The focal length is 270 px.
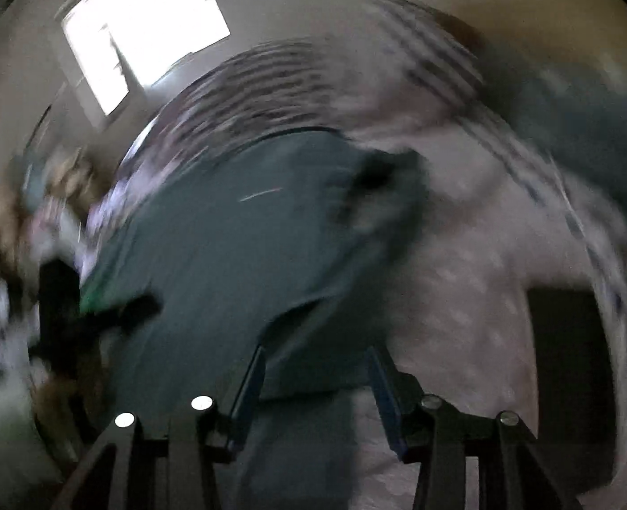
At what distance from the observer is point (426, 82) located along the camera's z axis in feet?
1.596

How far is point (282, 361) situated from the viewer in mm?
181

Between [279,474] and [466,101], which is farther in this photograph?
[466,101]

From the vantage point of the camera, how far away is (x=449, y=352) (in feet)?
0.514

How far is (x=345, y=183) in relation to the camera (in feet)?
1.144

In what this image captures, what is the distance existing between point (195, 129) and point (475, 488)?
1.025 metres

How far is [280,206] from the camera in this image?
367 millimetres

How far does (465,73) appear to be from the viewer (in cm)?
44.3

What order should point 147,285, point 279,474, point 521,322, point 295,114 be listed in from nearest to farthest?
point 279,474
point 521,322
point 147,285
point 295,114

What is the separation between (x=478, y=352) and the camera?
14.9 cm

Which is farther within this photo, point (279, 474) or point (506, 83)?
point (506, 83)

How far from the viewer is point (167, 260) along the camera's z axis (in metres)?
0.388

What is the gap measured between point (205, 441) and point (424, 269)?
0.201 metres

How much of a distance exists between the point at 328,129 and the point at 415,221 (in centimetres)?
30.9

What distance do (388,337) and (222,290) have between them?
191mm

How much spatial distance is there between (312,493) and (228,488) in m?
0.061

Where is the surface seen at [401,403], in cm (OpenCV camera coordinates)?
(2.6, 4.4, 7.0)

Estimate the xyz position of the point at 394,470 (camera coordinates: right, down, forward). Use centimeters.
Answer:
(4.7, 12.2, 11.5)

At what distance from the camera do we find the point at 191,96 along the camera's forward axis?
0.839 meters

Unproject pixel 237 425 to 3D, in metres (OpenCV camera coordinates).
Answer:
(-0.024, 0.051, 0.069)

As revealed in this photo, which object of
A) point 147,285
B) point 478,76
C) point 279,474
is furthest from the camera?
point 478,76

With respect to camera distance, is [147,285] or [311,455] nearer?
[311,455]

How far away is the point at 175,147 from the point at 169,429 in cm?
98.7
